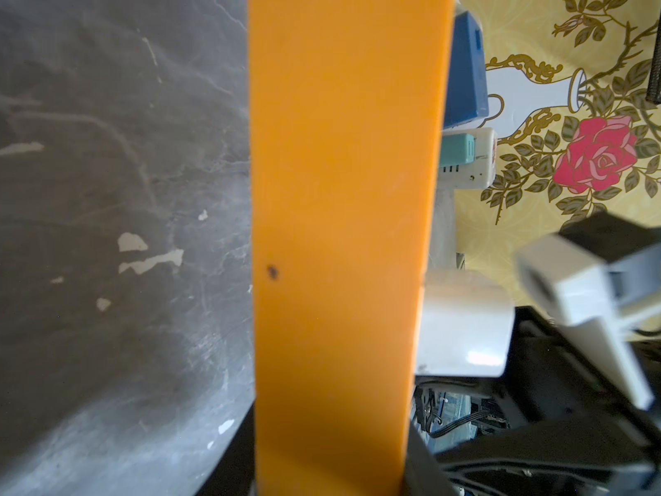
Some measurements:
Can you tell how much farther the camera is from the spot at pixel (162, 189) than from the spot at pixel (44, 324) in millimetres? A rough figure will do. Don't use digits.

Twenty-six millimetres

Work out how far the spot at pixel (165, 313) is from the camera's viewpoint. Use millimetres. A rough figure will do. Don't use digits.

One hundred twelve millimetres

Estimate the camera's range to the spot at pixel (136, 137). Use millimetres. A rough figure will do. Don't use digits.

One hundred millimetres

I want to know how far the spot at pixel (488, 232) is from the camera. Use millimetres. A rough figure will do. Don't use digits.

Six hundred sixty millimetres

